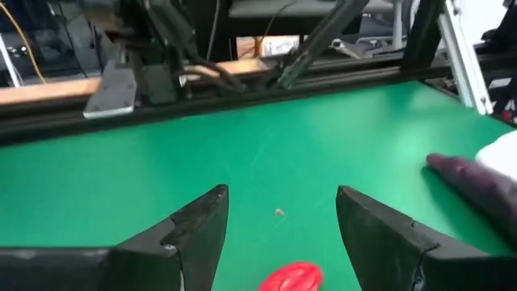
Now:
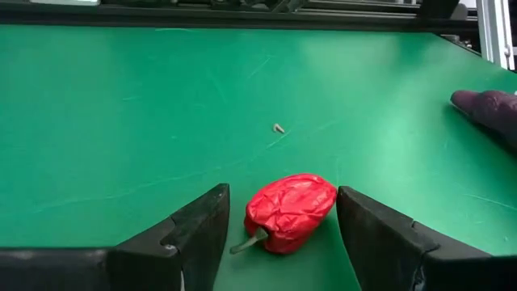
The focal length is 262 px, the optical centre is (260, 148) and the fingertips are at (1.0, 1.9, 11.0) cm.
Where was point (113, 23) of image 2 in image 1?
[146, 121]
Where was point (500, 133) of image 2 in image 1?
[465, 193]
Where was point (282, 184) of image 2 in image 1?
[282, 273]
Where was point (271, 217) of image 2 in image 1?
out of view
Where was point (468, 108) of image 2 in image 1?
[440, 169]
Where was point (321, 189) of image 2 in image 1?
[311, 275]
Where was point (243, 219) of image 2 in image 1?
out of view
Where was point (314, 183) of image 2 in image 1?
[306, 271]
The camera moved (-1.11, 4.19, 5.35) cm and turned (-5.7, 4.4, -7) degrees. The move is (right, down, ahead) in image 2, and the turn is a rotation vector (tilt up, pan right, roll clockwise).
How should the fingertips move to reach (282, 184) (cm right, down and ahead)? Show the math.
In image 1: (282, 273)
Lens distortion: small
Corrected for the turn = (282, 273) rotated by (5.7, -4.4, 7) degrees = (248, 243)
Disparity in y = 243 - 184 = 59 px
Pixels from centre = 243 - 148 = 95 px
Depth = (focal length * move down - pixels from centre * move ahead) / disparity = (262 * 4.19 - 95 * 5.35) / 59 = (1097.78 - 508.25) / 59 = 589.53 / 59 = 10.0 cm
Right of the camera = (x - centre x) * depth / focal length = (282 - 260) * 10.0 / 262 = 0.8 cm
Down from the camera = (y - centre y) * depth / focal length = (184 - 148) * 10.0 / 262 = 1.4 cm
From the fingertips = (right, down, depth) - fingertips = (0.8, 1.4, 10.0) - (1.0, 1.9, 11.0) = (-0.2, -0.5, -1.0) cm
Is that point where the fingertips would close? yes
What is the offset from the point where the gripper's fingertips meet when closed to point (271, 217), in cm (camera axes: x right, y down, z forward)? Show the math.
In image 1: out of view, so can't triangulate
Depth: about 9.5 cm
Right of the camera = (x - centre x) * depth / focal length = (271 - 260) * 9.5 / 262 = 0.4 cm
Down from the camera = (y - centre y) * depth / focal length = (217 - 148) * 9.5 / 262 = 2.5 cm
From the fingertips = (right, down, depth) - fingertips = (0.4, 2.5, 9.5) - (1.0, 1.9, 11.0) = (-0.6, 0.6, -1.5) cm
Is that point where the fingertips would close? yes
